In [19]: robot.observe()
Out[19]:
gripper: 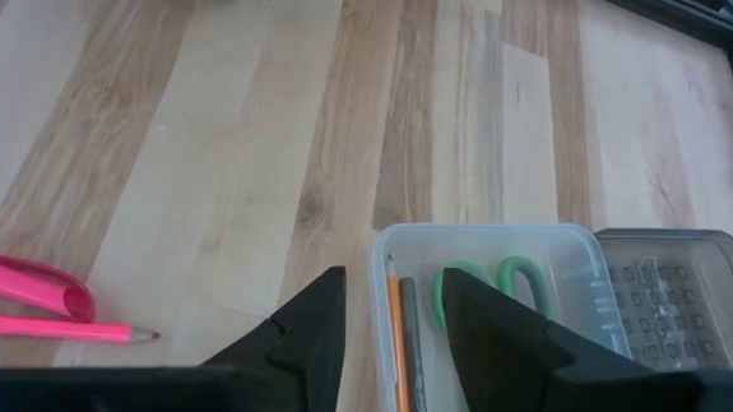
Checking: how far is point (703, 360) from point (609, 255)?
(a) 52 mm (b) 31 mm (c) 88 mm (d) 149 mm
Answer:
c
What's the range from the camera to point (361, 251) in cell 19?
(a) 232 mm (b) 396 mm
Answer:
a
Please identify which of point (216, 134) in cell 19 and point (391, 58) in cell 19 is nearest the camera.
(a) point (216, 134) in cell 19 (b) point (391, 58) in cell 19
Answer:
a
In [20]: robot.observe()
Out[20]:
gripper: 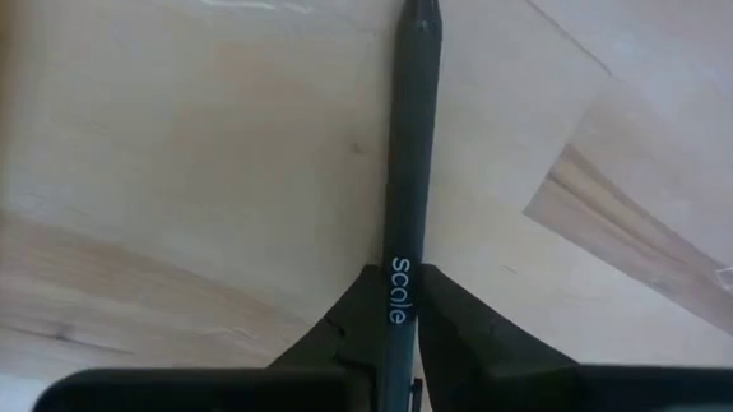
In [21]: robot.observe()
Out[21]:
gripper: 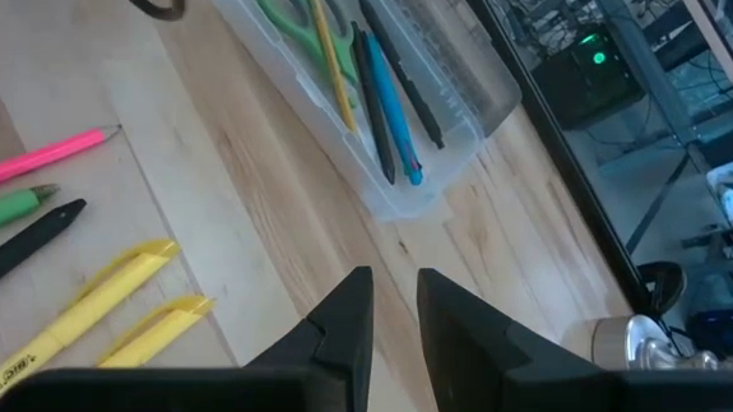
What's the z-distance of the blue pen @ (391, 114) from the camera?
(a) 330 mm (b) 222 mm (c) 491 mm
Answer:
a
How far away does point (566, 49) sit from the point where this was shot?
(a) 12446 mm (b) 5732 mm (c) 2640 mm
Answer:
c
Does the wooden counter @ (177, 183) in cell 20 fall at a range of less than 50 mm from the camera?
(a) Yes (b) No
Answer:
b
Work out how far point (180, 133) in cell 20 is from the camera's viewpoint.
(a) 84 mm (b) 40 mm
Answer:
a
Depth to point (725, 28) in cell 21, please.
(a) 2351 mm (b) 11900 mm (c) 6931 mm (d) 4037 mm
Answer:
a
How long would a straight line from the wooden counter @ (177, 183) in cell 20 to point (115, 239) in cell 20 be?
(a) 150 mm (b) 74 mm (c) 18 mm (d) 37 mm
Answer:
c
